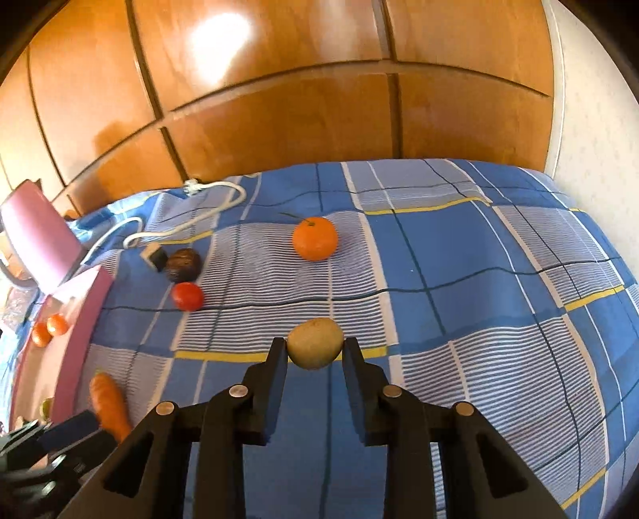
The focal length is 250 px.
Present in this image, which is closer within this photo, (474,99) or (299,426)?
(299,426)

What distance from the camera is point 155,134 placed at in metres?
0.319

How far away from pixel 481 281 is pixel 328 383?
143 millimetres

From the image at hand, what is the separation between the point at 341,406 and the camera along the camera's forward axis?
130mm

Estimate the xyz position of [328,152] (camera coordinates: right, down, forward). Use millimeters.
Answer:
(23, -209, 369)

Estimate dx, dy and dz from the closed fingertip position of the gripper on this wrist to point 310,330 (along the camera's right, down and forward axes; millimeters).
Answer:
(-3, -12, -16)

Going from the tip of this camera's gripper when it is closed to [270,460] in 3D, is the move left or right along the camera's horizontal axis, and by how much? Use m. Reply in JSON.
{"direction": "left", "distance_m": 0.026}

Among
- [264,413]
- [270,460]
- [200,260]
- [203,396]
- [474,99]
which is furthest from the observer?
[474,99]

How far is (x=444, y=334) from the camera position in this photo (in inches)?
5.72

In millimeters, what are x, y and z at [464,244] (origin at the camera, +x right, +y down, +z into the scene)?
(139, -32, 195)

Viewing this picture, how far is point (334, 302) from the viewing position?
0.184 m

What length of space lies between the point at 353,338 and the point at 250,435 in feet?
0.223

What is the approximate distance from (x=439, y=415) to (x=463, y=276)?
140 mm

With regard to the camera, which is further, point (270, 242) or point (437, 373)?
point (270, 242)

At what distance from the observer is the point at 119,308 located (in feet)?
0.723

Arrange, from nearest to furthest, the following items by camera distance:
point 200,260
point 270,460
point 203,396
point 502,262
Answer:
1. point 270,460
2. point 203,396
3. point 502,262
4. point 200,260

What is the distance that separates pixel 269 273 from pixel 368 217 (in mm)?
116

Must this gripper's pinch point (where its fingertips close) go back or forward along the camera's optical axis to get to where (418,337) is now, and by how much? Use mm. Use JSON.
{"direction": "forward", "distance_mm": 20}

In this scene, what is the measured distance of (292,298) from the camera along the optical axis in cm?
19.4

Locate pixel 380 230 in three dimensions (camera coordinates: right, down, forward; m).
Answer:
(0.065, -0.047, 0.229)

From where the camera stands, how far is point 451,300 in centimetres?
16.1

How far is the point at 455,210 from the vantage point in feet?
0.754

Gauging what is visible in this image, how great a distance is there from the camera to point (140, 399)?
0.471 ft

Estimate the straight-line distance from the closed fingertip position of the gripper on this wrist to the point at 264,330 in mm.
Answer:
60

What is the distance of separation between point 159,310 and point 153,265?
2.55 inches

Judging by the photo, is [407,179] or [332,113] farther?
[332,113]

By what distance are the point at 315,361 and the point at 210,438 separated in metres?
0.064
